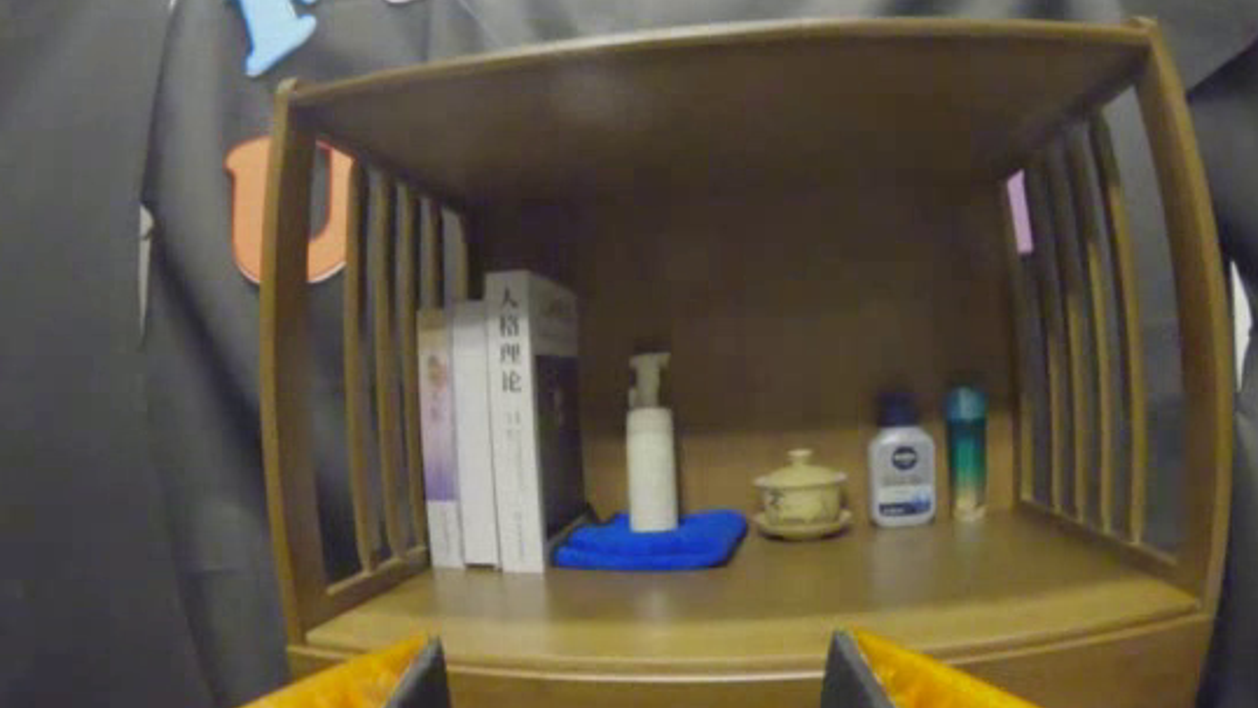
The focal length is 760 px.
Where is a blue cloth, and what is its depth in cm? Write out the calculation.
Position in the image: (597, 550)
Endpoints: (556, 550), (745, 536)
Size in the image = sqrt((745 - 556)**2 + (550 - 536)**2) = 190 px
True size ~ 15.4 cm
Distance = focal length * true size / size in the image = 760 * 15.4 / 190 = 61.6 cm
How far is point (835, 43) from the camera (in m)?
0.390
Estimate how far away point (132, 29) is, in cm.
100.8
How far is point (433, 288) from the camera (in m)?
0.621
